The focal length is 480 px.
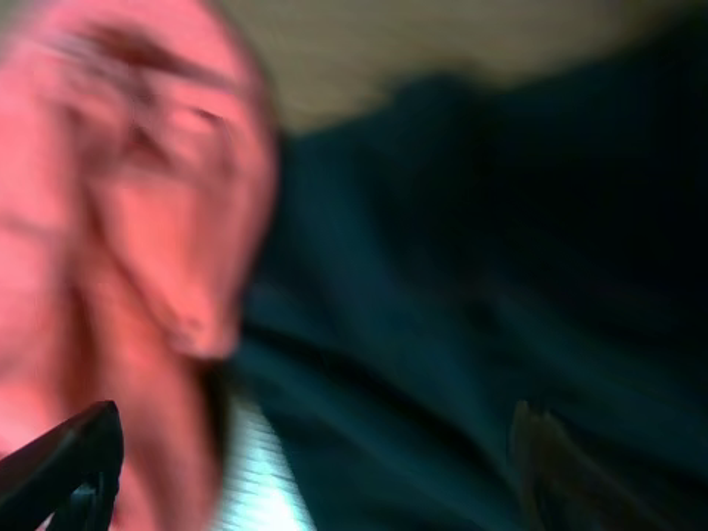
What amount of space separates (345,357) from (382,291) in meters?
0.032

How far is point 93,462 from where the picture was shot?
3.10 inches

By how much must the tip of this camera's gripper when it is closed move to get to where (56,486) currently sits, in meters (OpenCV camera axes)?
(-0.036, -0.001, -0.027)

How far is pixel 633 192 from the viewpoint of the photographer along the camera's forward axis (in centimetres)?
19.2

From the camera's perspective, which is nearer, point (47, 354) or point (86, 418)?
point (86, 418)

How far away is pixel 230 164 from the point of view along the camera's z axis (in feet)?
0.723

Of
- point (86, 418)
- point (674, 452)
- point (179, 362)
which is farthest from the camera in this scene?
point (179, 362)

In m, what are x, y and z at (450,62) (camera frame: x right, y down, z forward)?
(0.041, -0.087, 0.207)

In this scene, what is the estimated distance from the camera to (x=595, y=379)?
0.622 feet

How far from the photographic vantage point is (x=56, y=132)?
9.27 inches

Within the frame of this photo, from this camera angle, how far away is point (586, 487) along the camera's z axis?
7.2 cm

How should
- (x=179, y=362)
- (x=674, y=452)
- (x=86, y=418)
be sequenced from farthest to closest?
(x=179, y=362) → (x=674, y=452) → (x=86, y=418)

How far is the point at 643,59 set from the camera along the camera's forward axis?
0.195 meters

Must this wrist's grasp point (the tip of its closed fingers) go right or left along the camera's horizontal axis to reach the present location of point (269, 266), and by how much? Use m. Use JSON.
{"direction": "left", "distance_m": 0.030}

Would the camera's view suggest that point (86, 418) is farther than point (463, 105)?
No

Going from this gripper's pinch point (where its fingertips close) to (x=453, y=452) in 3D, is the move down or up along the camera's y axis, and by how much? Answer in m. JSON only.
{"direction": "down", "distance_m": 0.040}

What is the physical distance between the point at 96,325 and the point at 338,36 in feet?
0.586

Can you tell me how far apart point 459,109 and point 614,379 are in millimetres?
122

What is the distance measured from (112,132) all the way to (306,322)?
0.138 metres

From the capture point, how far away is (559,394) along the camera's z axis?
191mm

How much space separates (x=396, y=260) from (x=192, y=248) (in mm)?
94

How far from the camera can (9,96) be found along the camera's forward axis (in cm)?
24.5

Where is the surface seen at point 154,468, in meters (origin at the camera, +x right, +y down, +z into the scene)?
(-0.091, 0.093, 0.211)

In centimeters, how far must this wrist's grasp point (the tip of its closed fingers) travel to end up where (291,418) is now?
11.9

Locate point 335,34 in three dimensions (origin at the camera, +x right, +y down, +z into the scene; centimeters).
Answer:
(-0.9, -10.5, 21.7)

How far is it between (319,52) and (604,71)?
11.8 centimetres
